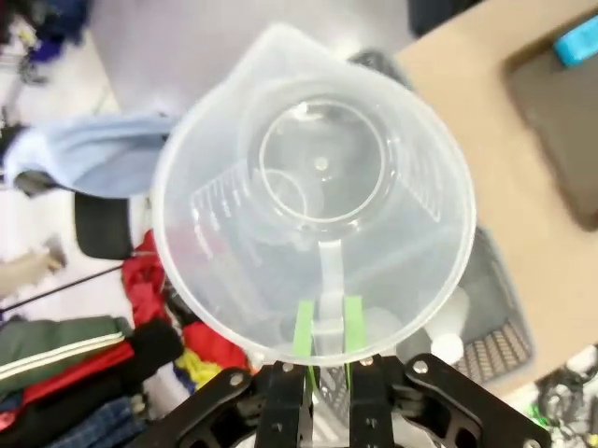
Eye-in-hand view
How far back from the spot at pixel (557, 421) is the spot at pixel (81, 157) along the optical axis? (in centimeters) 54.9 cm
In the actual world, the spot at pixel (78, 177) is how far from the spot at pixel (138, 285)? (in centimeters) 68.8 cm
which is deeper the spot at pixel (78, 177) or the spot at pixel (138, 285) the spot at pixel (138, 285)
depth of the spot at pixel (461, 23)
(in centimeters) 40.1 cm
Depth estimate for the spot at pixel (512, 230), please. (in centimeters) 44.2 cm
distance from camera to the spot at pixel (99, 413)? (in centimeters) 87.4 cm
Straight-line distance, the spot at pixel (512, 230) to the spot at pixel (557, 421)? (in centimeters) 53.2 cm
